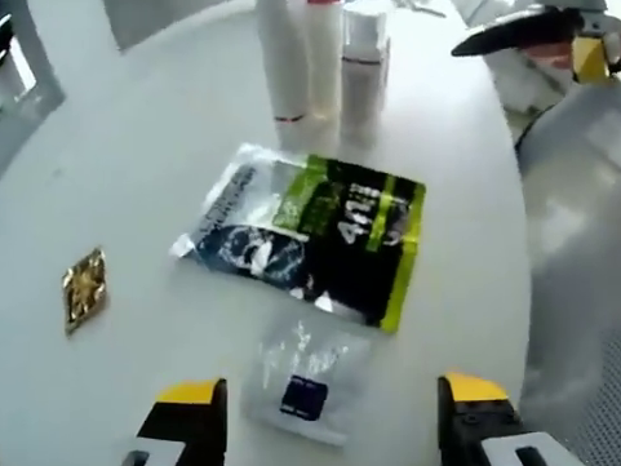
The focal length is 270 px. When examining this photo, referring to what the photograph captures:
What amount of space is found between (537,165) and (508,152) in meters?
0.038

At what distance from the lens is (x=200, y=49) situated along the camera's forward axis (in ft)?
1.467

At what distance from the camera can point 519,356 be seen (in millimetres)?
125

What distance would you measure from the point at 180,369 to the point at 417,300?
0.152 m

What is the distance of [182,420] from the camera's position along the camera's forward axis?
0.068 m

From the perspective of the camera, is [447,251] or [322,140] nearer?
[447,251]

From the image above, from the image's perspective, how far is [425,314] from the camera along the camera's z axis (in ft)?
0.486

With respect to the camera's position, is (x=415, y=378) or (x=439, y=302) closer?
(x=415, y=378)

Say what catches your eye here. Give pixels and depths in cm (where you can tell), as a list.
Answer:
- green-and-black sachet pack (318, 236): 17.5 cm
- tall white tube (282, 36): 14.1 cm
- white round table (78, 178)
- small gold packet (84, 288)
- blue square (302, 385): 13.1 cm

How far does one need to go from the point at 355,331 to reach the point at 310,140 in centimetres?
16.6

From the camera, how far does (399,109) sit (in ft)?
0.854

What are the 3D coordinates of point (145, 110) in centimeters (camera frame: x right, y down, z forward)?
(-24.0, -18.5, 31.6)

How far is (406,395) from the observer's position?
0.406 feet

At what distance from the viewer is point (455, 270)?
16.2 cm

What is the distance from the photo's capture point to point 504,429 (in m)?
0.049

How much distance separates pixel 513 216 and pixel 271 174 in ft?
0.661

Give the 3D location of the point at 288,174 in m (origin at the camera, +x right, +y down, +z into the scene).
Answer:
(-0.017, -0.045, 0.206)

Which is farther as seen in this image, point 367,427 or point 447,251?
point 447,251
